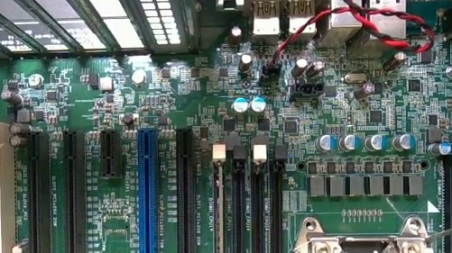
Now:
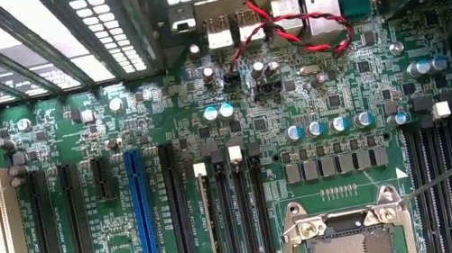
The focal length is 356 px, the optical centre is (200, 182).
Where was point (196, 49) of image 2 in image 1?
[238, 32]
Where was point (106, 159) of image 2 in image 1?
[117, 134]
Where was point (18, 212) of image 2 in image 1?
[12, 173]
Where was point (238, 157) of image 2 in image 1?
[263, 157]
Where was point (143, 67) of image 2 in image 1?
[178, 40]
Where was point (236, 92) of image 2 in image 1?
[272, 87]
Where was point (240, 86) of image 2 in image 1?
[277, 82]
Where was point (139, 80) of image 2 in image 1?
[169, 55]
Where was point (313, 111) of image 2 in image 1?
[350, 123]
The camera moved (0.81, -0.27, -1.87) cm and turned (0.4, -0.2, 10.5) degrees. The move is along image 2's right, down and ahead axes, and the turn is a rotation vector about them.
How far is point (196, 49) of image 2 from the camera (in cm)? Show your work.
Match in image 1: (238, 32)
Lens distortion: small
With the camera's turn undone = (238, 32) rotated by (-0.4, 0.2, -10.5) degrees = (211, 30)
Shift in y = 30 - 49 = -19 px
Pixels from centre = 30 - 182 = -152 px
Depth = (focal length * move down - pixels from centre * move ahead) / shift = (356 * (-0.27) - (-152) * (-1.87)) / (-19) = (-96.12 - 284.24) / (-19) = -380.36 / (-19) = 20.0 cm
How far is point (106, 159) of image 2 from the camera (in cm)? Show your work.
Match in image 1: (117, 134)
Lens distortion: small
With the camera's turn undone = (117, 134) rotated by (-0.4, 0.2, -10.5) degrees = (111, 152)
Shift in y = 152 - 159 = -7 px, too small to triangulate
Depth by eye ~ 21.2 cm
